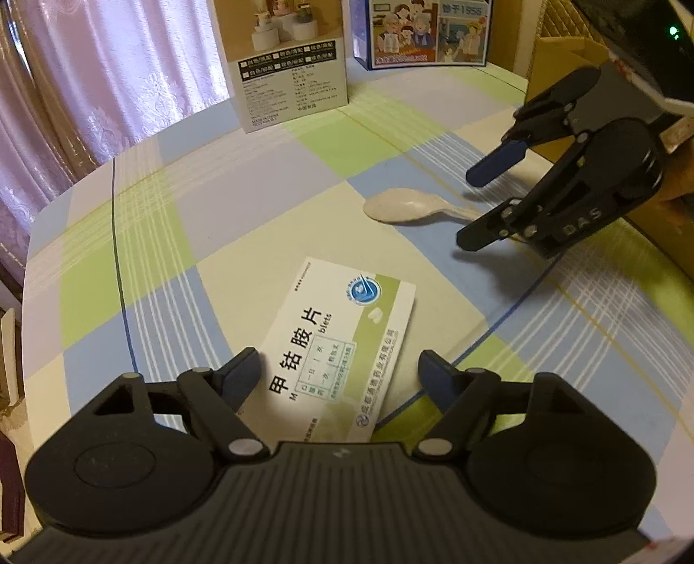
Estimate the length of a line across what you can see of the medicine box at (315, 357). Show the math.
Real span: about 6.9 cm
Edge pixels: (264, 340), (389, 382)
Apparent span = sqrt((389 - 264)^2 + (382 - 340)^2) = 132 px
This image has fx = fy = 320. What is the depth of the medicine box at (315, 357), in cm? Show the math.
Distance = focal length * real span / apparent span = 320 * 6.9 / 132 = 16.7 cm
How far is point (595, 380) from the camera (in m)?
0.16
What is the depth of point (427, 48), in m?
0.41
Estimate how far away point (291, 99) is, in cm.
32.5
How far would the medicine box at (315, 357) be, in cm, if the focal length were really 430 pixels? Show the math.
Distance = focal length * real span / apparent span = 430 * 6.9 / 132 = 22.5 cm
